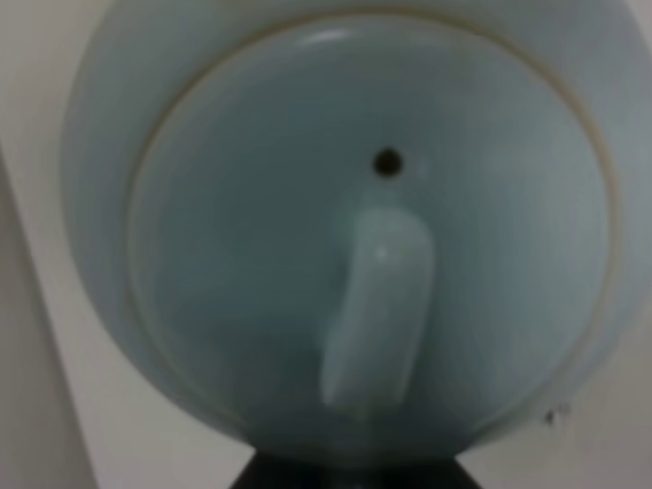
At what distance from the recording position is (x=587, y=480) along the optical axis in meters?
0.212

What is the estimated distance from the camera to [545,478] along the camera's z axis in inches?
8.57

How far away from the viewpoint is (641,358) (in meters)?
0.194

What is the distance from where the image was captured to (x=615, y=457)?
20.5 cm

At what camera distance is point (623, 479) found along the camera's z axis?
0.206m

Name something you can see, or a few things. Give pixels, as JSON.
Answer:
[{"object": "lid", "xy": [246, 250]}, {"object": "blue porcelain teapot", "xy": [359, 216]}]
